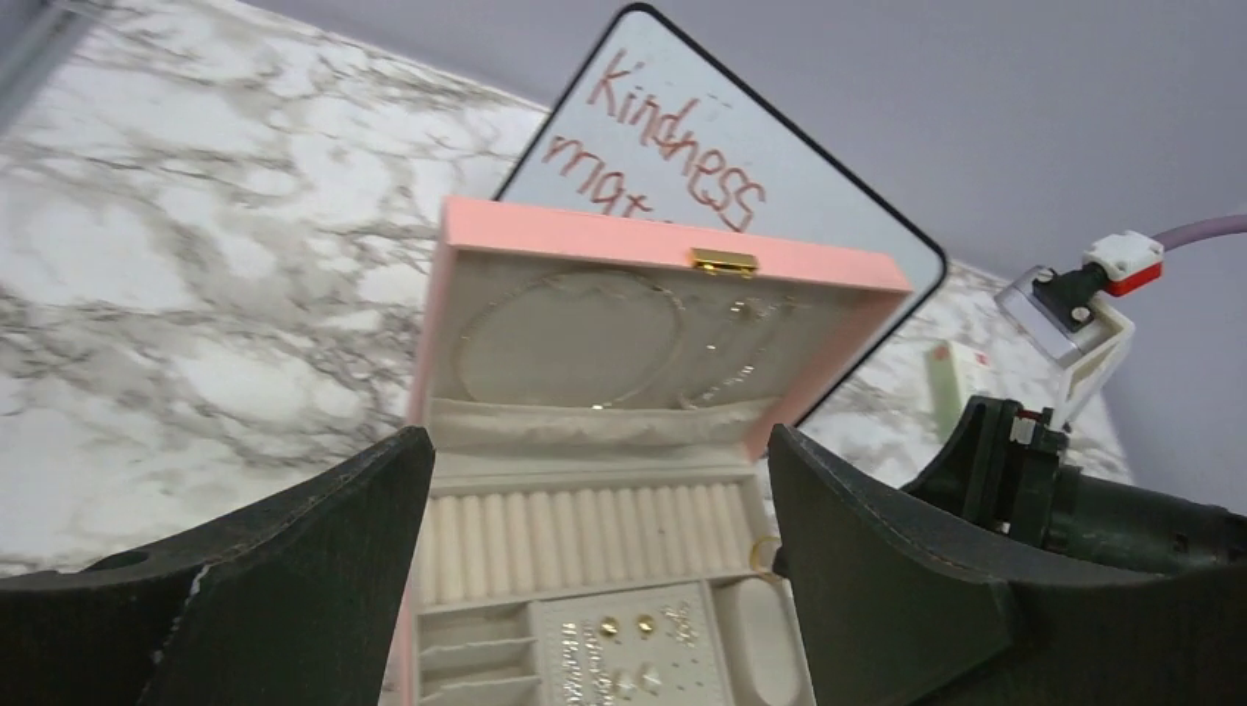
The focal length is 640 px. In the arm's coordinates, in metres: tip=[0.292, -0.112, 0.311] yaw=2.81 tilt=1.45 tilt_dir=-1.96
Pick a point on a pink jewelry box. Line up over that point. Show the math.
Pink jewelry box: at (634, 339)
Where the gripper would land: (436, 612)
Error right in the picture ≈ 0.066 m
Error up in the picture ≈ 0.120 m
Picture right, in the arm's axes = (cos(yaw), sin(yaw)) = (cos(2.81), sin(2.81)) = (-0.946, 0.326)
Picture up, in the arm's axes = (-sin(yaw), cos(yaw)) = (-0.326, -0.946)
Move = error right × picture right + error up × picture up = 0.066 × (-0.946, 0.326) + 0.120 × (-0.326, -0.946) = (-0.102, -0.092) m
New position = tip + move = (0.292, -0.112) + (-0.102, -0.092) = (0.190, -0.204) m
Distance to move = √((-0.102)² + (-0.092)²) = 0.137 m
Lined up before moving (within 0.02 m)? 0.137 ≥ 0.02, so no
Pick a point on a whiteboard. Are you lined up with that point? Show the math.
Whiteboard: at (663, 146)
Where the gripper would land: (436, 612)
Error right in the picture ≈ 0.103 m
Error up in the picture ≈ 0.315 m
Picture right, in the arm's axes = (cos(yaw), sin(yaw)) = (cos(2.81), sin(2.81)) = (-0.946, 0.326)
Picture up, in the arm's axes = (-sin(yaw), cos(yaw)) = (-0.326, -0.946)
Move = error right × picture right + error up × picture up = 0.103 × (-0.946, 0.326) + 0.315 × (-0.326, -0.946) = (-0.200, -0.264) m
New position = tip + move = (0.292, -0.112) + (-0.200, -0.264) = (0.092, -0.376) m
Distance to move = √((-0.200)² + (-0.264)²) = 0.331 m
Lined up (within 0.02 m)? 0.331 ≥ 0.02, so no
